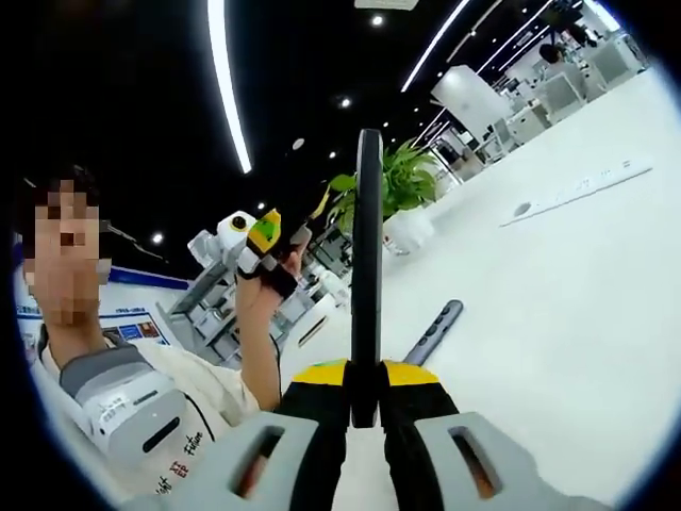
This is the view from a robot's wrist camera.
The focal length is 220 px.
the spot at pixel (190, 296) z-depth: 7.0 ft
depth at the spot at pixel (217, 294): 10.6 ft
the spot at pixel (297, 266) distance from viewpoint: 1.1 ft
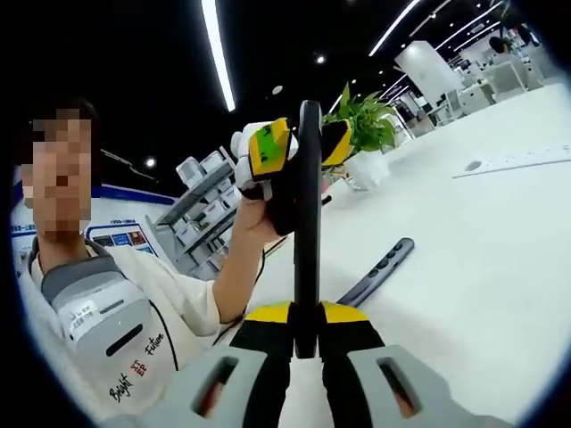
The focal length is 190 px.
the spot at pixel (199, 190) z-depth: 7.8 ft
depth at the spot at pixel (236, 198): 7.9 ft
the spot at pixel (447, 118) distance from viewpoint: 7.0 ft
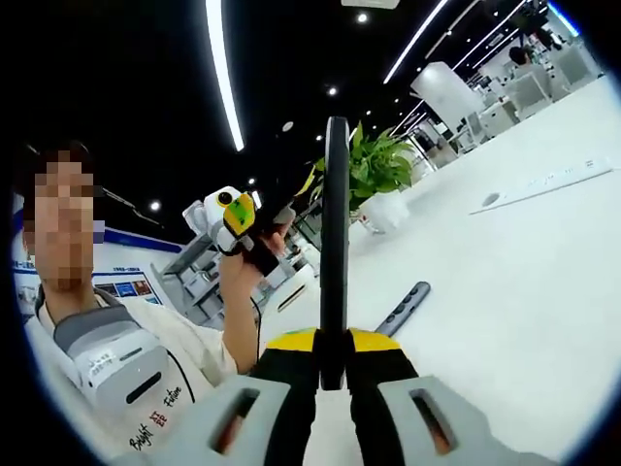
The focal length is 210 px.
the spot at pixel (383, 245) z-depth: 1.9 ft
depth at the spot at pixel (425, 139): 15.1 ft
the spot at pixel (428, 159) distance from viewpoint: 15.3 ft
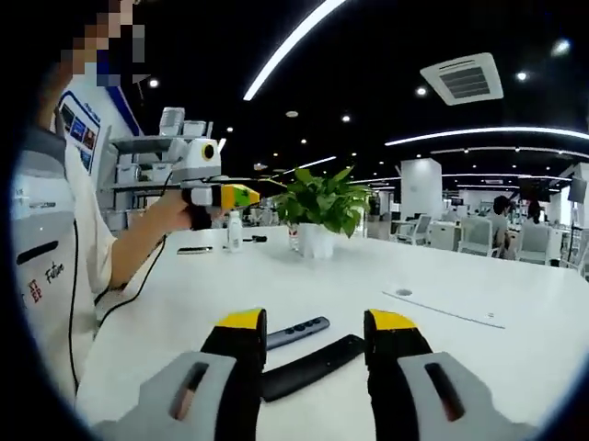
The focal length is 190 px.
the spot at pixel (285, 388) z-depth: 0.5 ft
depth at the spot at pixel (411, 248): 2.9 ft
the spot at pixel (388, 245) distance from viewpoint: 3.2 ft
